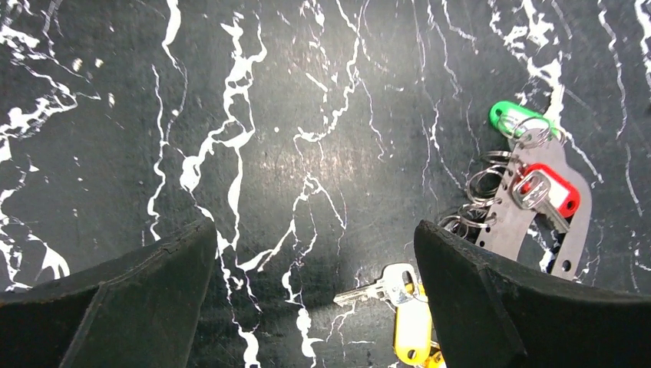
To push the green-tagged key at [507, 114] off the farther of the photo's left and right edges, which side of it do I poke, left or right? Right
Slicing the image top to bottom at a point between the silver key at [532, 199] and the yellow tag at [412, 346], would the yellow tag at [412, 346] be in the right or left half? Left
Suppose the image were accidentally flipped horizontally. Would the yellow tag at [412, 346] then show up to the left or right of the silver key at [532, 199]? Right
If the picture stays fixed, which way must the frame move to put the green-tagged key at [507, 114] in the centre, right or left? Right
